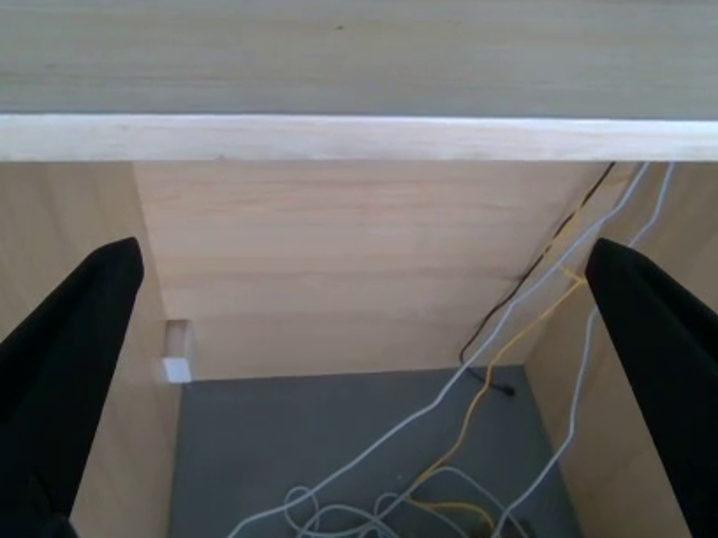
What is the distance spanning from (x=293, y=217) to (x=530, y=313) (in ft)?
1.72

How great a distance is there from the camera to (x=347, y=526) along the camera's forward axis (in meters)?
1.05

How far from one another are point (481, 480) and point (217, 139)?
42.69 inches

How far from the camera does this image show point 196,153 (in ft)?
0.58

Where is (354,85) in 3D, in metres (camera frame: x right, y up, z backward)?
(-0.002, 0.060, -0.194)

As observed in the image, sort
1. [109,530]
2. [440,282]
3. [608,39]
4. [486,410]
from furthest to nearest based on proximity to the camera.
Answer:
[486,410], [440,282], [109,530], [608,39]

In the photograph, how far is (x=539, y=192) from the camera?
3.043 ft

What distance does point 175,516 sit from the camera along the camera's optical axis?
1.02 metres

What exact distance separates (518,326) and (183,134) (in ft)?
3.50

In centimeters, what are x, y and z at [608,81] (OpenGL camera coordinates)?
(8.9, 6.7, -21.5)

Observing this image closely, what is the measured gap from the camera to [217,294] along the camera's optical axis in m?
0.99

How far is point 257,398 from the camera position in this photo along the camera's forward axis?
3.877 ft

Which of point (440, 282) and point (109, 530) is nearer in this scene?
point (109, 530)

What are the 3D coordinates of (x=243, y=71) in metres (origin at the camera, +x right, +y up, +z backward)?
(-0.038, 0.066, -0.194)

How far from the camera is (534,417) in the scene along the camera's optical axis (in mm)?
1217

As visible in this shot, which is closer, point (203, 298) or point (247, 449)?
point (203, 298)

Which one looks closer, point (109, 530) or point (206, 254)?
point (109, 530)

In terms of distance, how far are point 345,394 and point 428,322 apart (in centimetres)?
23.3

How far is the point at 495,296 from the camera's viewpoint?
3.614ft

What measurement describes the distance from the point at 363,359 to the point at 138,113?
1.06 meters

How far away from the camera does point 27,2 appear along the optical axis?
222mm

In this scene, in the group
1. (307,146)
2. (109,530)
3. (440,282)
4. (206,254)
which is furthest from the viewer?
(440,282)

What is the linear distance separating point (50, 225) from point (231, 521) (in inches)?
29.05
